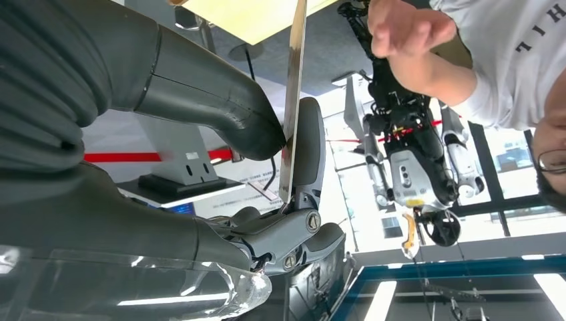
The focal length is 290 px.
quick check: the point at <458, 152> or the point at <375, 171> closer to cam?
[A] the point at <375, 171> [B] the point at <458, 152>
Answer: B
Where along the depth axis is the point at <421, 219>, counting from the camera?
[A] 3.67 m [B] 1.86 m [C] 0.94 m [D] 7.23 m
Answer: B
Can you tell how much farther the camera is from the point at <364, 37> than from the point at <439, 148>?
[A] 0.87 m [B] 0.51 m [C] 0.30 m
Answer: B
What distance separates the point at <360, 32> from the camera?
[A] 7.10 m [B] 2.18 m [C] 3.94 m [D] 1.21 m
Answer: B
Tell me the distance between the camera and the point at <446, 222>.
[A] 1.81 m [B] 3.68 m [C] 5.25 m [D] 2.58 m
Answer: A
